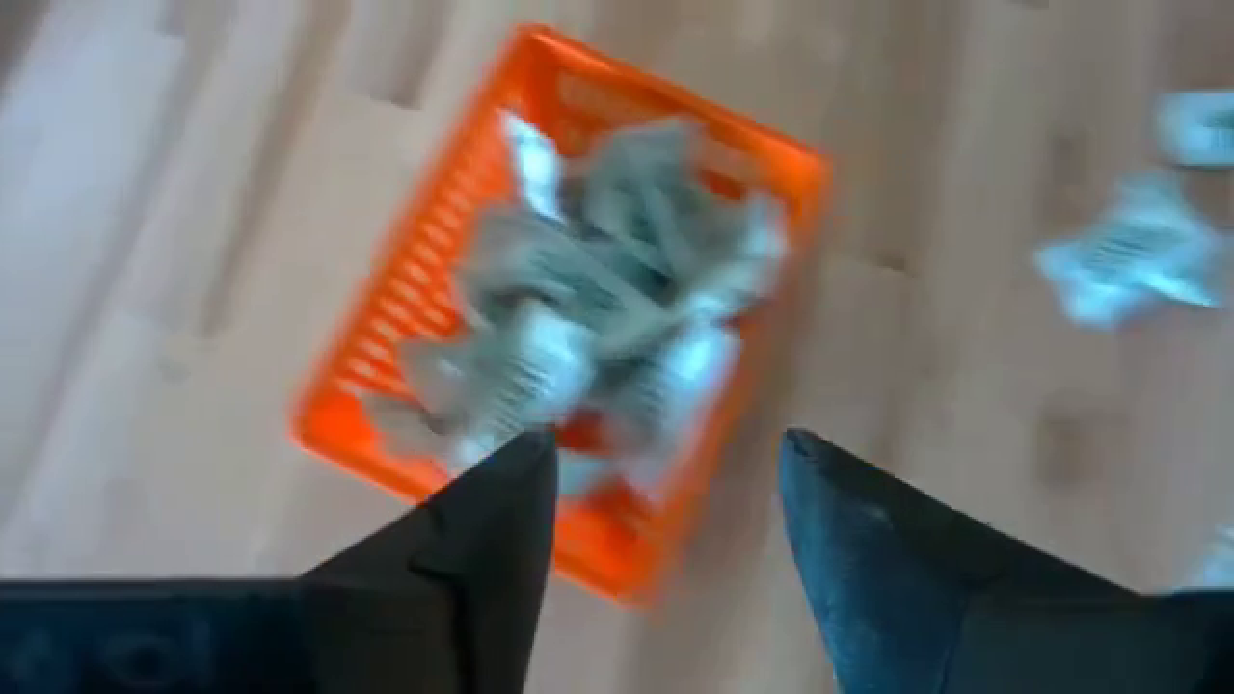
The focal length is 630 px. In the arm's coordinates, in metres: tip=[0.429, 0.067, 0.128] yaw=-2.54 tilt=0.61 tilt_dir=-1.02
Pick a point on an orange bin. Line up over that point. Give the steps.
Orange bin: pixel (567, 87)
Spot straight below the gripper: (645, 489)
Gap right in the image ~ -0.026 m
Gap up in the image ~ 0.137 m
Image right, in the arm's axes = (cos(yaw), sin(yaw)) = (cos(-2.54), sin(-2.54)) = (-0.824, -0.566)
Image up, in the arm's axes = (-sin(yaw), cos(yaw)) = (0.566, -0.824)
Move = gap right * image right + gap up * image up = -0.026 * (-0.824, -0.566) + 0.137 * (0.566, -0.824) = (0.099, -0.098) m
New position = tip + move = (0.429, 0.067) + (0.099, -0.098) = (0.528, -0.031) m
Length of the move = sqrt(0.099**2 + (-0.098)**2) = 0.139 m
Lined up to begin with (within 0.02 m)? 0.139 >= 0.02, so no
